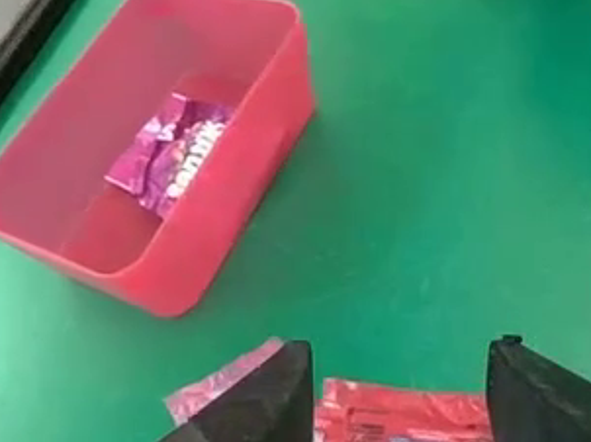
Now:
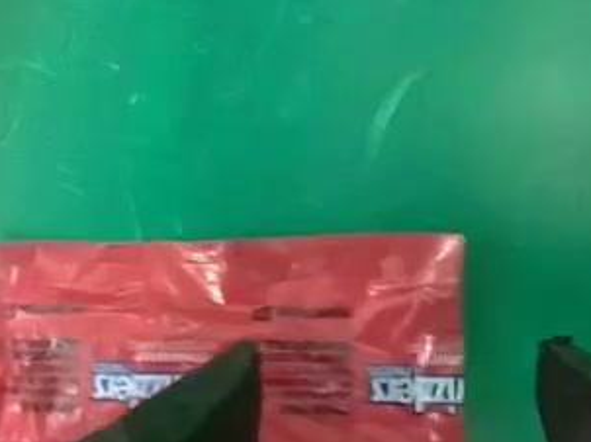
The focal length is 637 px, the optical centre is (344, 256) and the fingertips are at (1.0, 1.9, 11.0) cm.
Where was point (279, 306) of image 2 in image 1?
[478, 425]
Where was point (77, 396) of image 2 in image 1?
out of view
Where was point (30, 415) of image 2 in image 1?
out of view
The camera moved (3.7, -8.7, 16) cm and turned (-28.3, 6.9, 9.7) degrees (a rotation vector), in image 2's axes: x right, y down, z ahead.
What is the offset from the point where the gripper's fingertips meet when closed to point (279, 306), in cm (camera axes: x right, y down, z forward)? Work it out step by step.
Same point in image 1: (478, 425)
Lens distortion: small
Without the rotation = (478, 425) rotated by (28.3, -6.9, -9.7) degrees = (398, 86)
Parallax in y = 86 - 306 = -220 px
Pixels from centre = 86 - 256 = -170 px
Depth = (focal length · move down - pixels from centre · move ahead) / parallax = (637 · (-8.7) - (-170) · 16) / (-220) = (-5541.9 - (-2720)) / (-220) = -2821.9 / (-220) = 12.8 cm
Right of the camera = (x - centre x) · depth / focal length = (279 - 344) · 12.8 / 637 = -1.3 cm
Down from the camera = (y - centre y) · depth / focal length = (306 - 256) · 12.8 / 637 = 1.0 cm
Offset = (right, down, depth) - fingertips = (-1.3, 1.0, 12.8) - (1.0, 1.9, 11.0) = (-2.3, -0.9, 1.8) cm
If I closed now, would that point be between the fingertips? no
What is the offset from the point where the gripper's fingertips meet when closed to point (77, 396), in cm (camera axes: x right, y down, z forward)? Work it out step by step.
Same point in image 1: out of view, so can't triangulate
Depth by eye ≈ 12.9 cm
Right of the camera = (x - centre x) · depth / focal length = (77 - 344) · 12.9 / 637 = -5.4 cm
Down from the camera = (y - centre y) · depth / focal length = (396 - 256) · 12.9 / 637 = 2.8 cm
Offset = (right, down, depth) - fingertips = (-5.4, 2.8, 12.9) - (1.0, 1.9, 11.0) = (-6.4, 0.9, 1.9) cm
If I closed now, would that point be between the fingertips? no
